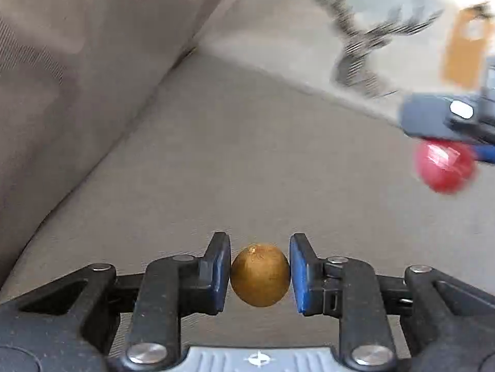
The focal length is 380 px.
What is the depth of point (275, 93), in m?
0.39
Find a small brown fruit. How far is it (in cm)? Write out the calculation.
Location: (260, 276)
Endpoints: (260, 243), (260, 307)
Apparent span = 307 − 243 = 64 px
Physical span ≈ 2.3 cm
Distance from the camera = focal length × physical span / apparent span = 380 × 2.3 / 64 = 13.7 cm
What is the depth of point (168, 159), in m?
0.27
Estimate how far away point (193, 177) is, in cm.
27.1
